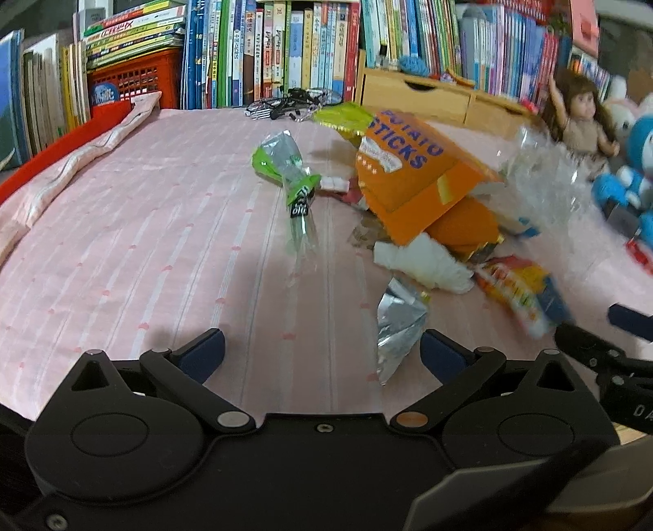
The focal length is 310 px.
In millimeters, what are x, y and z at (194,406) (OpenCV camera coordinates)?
(-31, 35, 62)

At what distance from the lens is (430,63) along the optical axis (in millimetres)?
552

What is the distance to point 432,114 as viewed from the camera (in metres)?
0.566

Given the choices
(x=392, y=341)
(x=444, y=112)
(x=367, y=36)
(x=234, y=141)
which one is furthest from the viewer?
(x=444, y=112)

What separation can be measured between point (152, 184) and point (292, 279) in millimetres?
200

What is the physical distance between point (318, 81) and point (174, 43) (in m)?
0.311

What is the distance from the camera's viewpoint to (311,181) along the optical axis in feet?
0.763

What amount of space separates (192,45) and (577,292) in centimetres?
70.8

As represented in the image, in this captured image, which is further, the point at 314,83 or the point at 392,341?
the point at 314,83

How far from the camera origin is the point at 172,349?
14.9cm

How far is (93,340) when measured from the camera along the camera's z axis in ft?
0.469

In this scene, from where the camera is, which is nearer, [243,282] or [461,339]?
[461,339]

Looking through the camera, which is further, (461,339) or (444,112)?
(444,112)

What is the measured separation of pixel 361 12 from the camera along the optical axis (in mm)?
466

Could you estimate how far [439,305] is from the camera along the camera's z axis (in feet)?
0.622

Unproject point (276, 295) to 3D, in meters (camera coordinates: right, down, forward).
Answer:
(-0.030, 0.023, 0.186)

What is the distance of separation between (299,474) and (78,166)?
1.423ft

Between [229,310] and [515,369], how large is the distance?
0.498ft

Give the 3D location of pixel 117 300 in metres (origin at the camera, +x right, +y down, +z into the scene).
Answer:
(-0.138, 0.028, 0.168)

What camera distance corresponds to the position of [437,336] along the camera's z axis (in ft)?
0.404

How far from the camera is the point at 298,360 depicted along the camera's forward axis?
154 mm

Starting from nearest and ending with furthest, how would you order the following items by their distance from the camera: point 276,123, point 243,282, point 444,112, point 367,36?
point 243,282, point 276,123, point 367,36, point 444,112

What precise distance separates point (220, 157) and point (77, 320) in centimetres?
24.4
